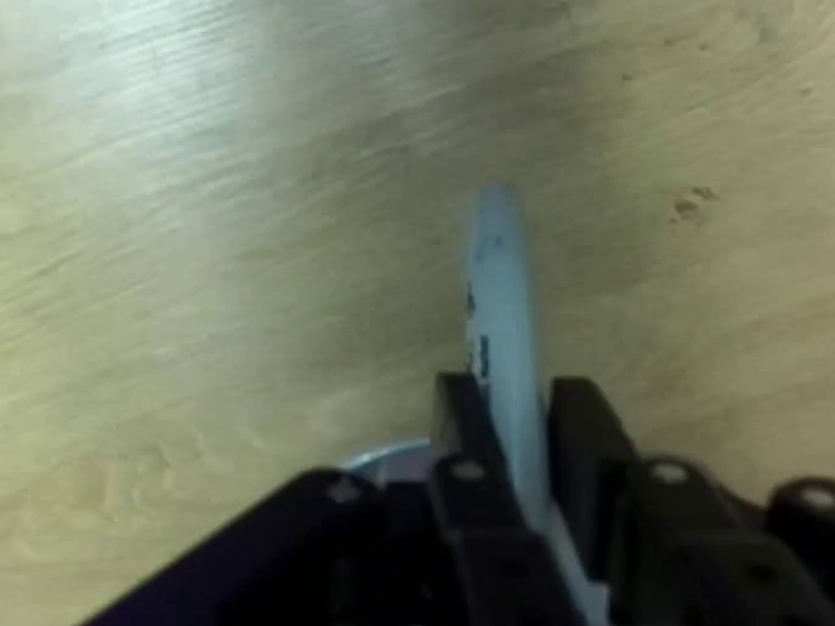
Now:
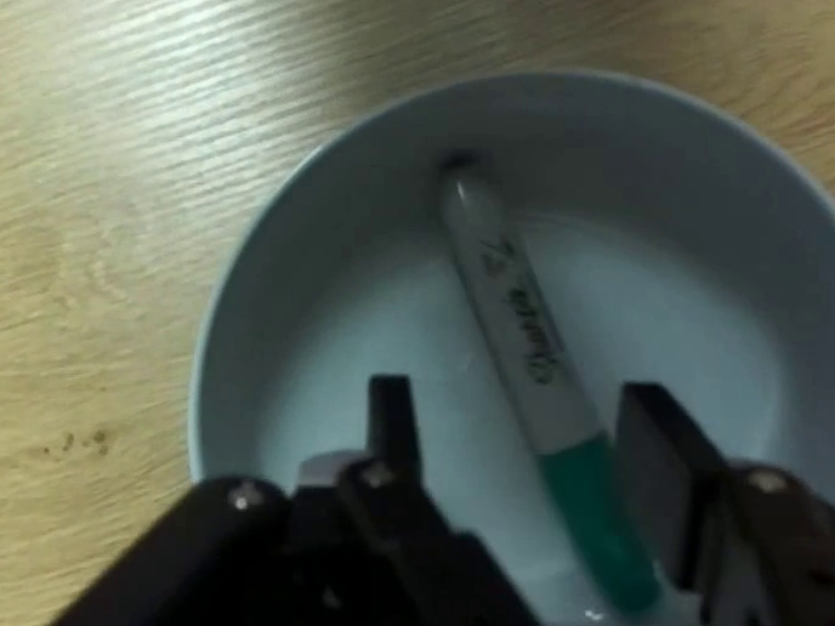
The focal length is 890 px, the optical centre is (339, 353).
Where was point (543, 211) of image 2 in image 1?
hidden
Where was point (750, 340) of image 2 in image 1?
hidden
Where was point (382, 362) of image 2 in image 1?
hidden
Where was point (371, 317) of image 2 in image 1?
hidden
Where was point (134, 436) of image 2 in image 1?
hidden
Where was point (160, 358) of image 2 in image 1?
hidden
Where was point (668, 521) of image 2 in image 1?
on the gripper
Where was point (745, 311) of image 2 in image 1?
hidden
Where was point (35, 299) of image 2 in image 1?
[90, 517]
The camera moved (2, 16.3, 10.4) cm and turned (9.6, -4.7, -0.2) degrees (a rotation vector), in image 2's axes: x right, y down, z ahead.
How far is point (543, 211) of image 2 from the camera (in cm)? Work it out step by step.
In image 1: hidden, so can't triangulate
Depth ≈ 28.8 cm
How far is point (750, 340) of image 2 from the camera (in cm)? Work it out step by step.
In image 1: hidden, so can't triangulate
Depth ≈ 28.1 cm
